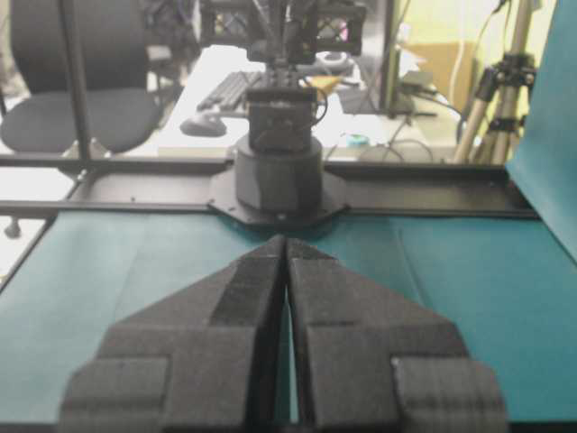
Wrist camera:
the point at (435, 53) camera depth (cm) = 166.9
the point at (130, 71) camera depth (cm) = 188.7
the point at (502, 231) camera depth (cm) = 74.3
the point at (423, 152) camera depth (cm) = 99.1
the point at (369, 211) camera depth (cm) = 75.7
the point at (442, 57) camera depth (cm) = 167.3
